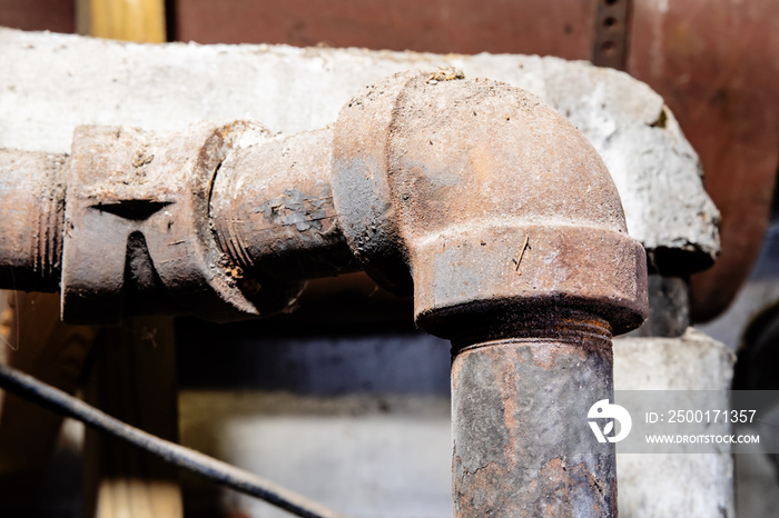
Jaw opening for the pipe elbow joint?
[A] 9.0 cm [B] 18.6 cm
A
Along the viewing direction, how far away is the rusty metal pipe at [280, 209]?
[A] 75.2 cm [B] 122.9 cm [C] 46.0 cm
C
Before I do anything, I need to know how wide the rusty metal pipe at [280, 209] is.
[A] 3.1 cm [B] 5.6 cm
B
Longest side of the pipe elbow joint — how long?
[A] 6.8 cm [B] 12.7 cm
B
